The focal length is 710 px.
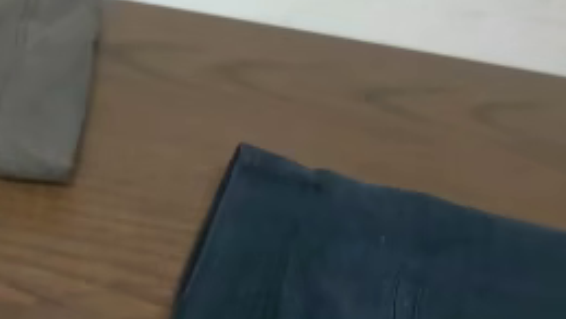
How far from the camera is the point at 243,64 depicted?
21.27 inches

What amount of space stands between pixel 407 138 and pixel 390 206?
9.8 centimetres

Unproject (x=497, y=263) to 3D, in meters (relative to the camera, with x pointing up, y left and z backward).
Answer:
(-0.057, -0.118, -0.407)

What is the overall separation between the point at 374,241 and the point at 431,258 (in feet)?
0.104

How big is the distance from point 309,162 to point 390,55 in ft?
0.659

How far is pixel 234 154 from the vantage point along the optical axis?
43.9 cm

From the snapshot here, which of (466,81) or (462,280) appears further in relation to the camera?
(466,81)

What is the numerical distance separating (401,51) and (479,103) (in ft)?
0.291

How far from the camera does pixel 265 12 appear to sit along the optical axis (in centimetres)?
60.5

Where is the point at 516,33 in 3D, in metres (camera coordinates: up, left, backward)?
(0.112, -0.206, -0.642)

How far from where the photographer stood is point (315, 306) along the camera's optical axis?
0.341 meters

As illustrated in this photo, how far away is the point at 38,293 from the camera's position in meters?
0.315

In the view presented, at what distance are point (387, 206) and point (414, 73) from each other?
209 millimetres

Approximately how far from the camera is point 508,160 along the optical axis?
1.695ft

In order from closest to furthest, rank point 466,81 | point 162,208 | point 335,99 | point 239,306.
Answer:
point 239,306, point 162,208, point 335,99, point 466,81

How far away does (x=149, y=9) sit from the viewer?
577mm

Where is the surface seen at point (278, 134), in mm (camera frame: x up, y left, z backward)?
(17, 4, -470)

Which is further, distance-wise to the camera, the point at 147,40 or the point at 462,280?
the point at 147,40

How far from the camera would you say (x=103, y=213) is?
36.9 centimetres

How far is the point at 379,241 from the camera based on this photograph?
393 mm

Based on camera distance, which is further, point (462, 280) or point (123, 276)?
point (462, 280)

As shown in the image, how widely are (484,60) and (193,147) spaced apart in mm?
332

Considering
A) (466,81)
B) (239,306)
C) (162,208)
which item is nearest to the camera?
(239,306)
